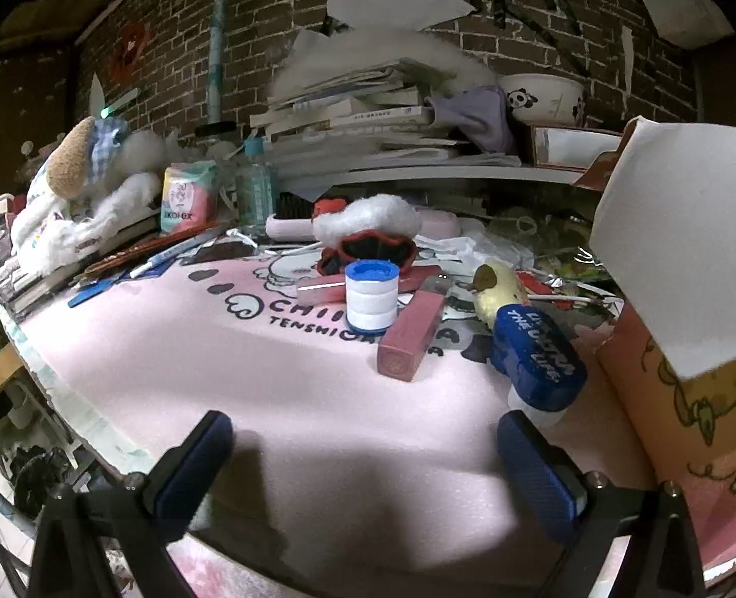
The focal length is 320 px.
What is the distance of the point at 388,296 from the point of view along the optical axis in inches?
6.48

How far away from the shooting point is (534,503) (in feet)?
0.226

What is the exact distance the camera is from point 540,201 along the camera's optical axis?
34.2 centimetres

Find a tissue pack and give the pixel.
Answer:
(187, 194)

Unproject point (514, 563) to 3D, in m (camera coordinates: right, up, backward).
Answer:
(0.047, -0.082, -0.064)

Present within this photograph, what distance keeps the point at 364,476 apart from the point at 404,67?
427mm

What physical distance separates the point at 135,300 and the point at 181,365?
0.123 m

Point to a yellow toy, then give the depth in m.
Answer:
(500, 288), 0.171 m

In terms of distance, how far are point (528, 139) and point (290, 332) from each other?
313 mm

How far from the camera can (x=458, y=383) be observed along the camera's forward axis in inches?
5.53

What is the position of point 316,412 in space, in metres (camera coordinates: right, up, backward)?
(-0.022, -0.048, -0.126)

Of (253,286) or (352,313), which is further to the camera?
(253,286)

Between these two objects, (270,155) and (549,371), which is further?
(270,155)

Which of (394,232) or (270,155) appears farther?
(270,155)

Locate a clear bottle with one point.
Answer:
[256, 183]

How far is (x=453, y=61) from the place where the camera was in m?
0.373

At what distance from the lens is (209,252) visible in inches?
11.91

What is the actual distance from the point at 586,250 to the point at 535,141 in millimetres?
130

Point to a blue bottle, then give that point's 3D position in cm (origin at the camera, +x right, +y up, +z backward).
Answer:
(537, 357), at (7.1, -2.3, -11.5)

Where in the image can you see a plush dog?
[79,194]

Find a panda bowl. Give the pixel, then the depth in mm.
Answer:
(543, 97), 259 mm

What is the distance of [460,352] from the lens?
0.161 metres

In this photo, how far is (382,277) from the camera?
6.32 inches
